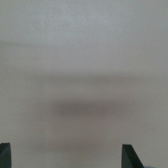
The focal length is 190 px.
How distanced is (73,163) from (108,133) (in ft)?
0.495

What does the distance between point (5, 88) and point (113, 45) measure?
0.341 meters

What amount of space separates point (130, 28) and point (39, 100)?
338 millimetres

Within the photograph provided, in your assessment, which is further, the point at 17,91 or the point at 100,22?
the point at 17,91

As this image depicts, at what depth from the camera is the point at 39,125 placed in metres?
0.582

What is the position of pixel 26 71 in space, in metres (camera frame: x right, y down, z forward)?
(-0.168, -0.037, 0.549)

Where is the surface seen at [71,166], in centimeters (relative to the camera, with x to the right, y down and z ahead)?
(-4.2, 26.7, 61.3)

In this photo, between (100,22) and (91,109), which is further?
(91,109)

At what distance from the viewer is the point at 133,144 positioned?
601 mm

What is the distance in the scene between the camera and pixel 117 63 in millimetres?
549

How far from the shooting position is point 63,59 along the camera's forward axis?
54.4 centimetres

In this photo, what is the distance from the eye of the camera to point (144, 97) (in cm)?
57.1

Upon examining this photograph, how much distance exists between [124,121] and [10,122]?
350 mm

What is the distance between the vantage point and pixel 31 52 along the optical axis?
538 millimetres

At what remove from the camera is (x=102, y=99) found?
57.0 centimetres

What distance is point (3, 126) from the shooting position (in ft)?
1.908

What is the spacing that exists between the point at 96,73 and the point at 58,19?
187 mm

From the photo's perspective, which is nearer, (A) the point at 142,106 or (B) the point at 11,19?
(B) the point at 11,19

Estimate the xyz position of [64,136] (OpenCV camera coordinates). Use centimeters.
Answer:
(-6.0, 16.5, 59.1)

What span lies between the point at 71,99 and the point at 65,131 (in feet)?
0.341

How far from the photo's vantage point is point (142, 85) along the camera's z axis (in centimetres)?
56.3
